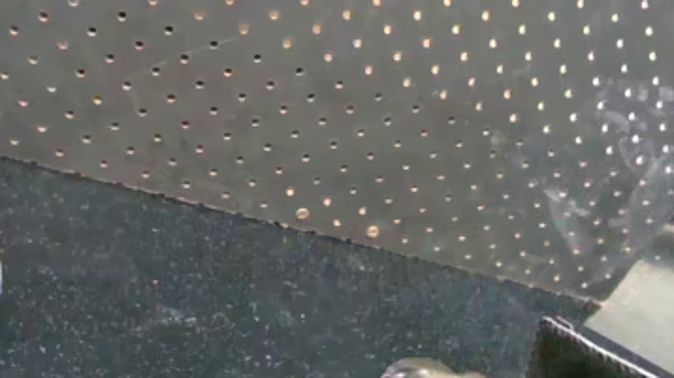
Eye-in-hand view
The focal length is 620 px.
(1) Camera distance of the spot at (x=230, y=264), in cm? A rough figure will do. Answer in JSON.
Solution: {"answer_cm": 35}
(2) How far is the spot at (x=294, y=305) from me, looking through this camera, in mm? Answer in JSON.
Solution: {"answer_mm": 347}
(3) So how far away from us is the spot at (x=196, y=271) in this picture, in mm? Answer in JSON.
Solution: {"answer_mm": 332}
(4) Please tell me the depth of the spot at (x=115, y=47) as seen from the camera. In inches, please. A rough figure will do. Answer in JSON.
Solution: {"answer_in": 12}
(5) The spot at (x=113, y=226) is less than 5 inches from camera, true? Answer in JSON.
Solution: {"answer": false}
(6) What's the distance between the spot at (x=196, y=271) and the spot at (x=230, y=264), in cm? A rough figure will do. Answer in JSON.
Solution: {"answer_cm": 2}
